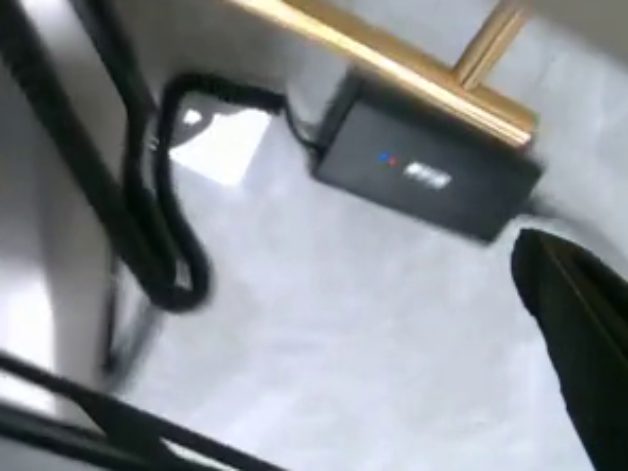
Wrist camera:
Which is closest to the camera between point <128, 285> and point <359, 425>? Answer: point <128, 285>
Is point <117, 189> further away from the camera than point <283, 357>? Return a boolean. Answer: False
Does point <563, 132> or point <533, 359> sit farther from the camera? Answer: point <533, 359>
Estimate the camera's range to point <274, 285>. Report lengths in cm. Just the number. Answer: 74.2
